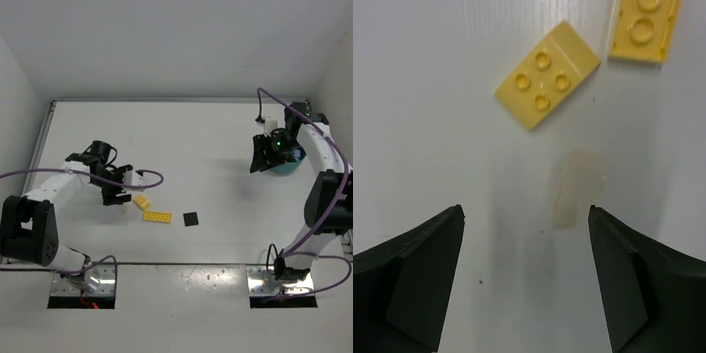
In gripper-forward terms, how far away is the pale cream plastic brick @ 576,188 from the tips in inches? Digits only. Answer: 1.8
